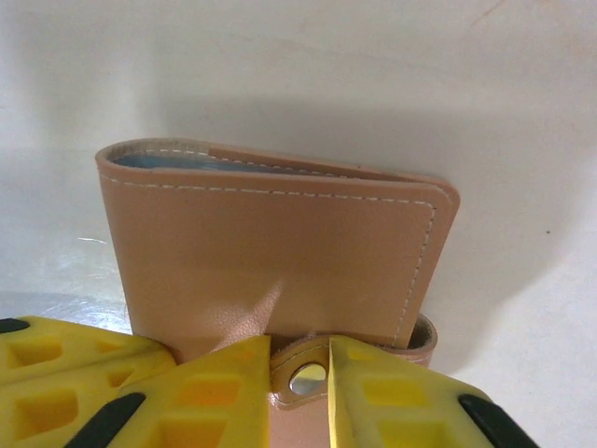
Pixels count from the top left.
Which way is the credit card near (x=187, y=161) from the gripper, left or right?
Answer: left
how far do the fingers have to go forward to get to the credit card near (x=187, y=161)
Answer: 0.010 metres
